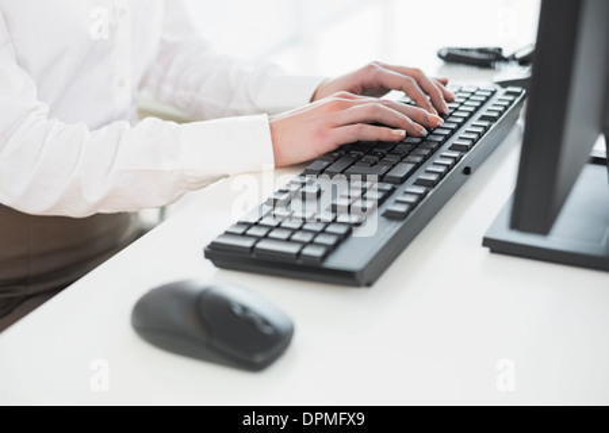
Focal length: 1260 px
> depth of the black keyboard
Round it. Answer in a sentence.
The black keyboard sits 110 centimeters from the camera.
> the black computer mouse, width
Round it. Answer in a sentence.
Side to side, the width of the black computer mouse is about 6 centimeters.
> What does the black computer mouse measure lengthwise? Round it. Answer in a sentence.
The actual length of the black computer mouse is close to 12 centimeters.
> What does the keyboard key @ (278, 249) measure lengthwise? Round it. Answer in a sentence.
Measured end to end, the keyboard key @ (278, 249) is approximately 4 centimeters.
